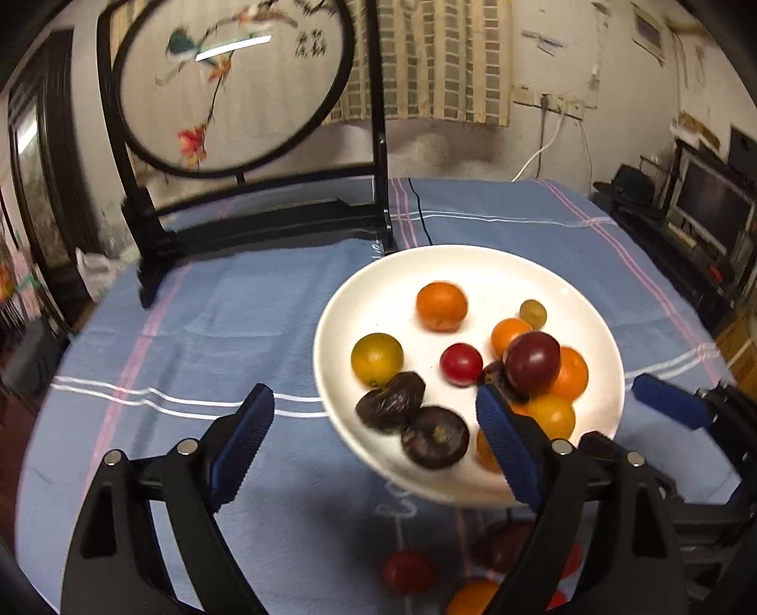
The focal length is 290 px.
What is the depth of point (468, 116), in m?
0.712
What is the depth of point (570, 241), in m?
0.367
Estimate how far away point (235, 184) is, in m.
0.305
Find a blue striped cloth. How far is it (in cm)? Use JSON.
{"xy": [311, 526], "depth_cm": 14.2}
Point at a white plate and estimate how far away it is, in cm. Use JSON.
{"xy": [377, 300], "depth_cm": 26.9}
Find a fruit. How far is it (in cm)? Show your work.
Pixel: (377, 357)
Edge pixels: (358, 377), (394, 338)
Apparent size = √((394 - 358)² + (377 - 338)²) = 53 px
Actual size ≈ 3.7 cm
Distance = focal length × actual size / apparent size = 290 × 3.7 / 53 = 20.2 cm
